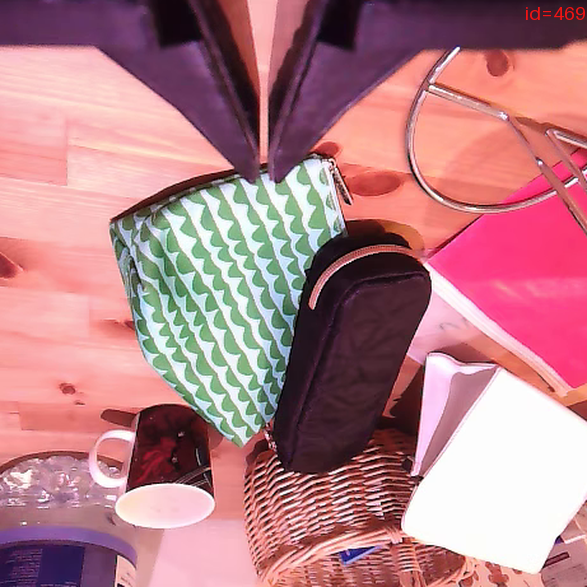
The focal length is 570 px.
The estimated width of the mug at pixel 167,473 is 96mm.
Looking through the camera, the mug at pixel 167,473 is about 463mm away.
